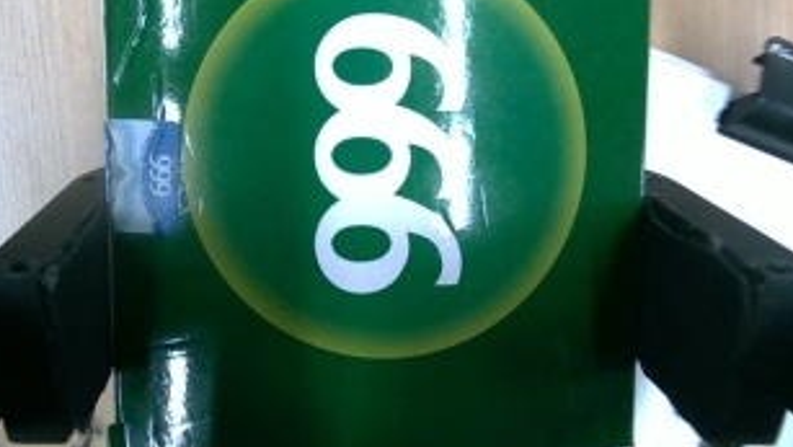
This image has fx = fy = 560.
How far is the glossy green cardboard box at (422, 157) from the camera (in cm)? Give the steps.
Real size: about 6.3 cm
Edge pixels: (109, 157), (639, 157)
Size in pixels = 639 - 109 = 530 px
Depth = focal length * real size / size in pixels = 560 * 6.3 / 530 = 6.7 cm
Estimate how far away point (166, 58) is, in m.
0.06
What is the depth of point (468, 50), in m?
0.06
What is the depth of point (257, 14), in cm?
6.2
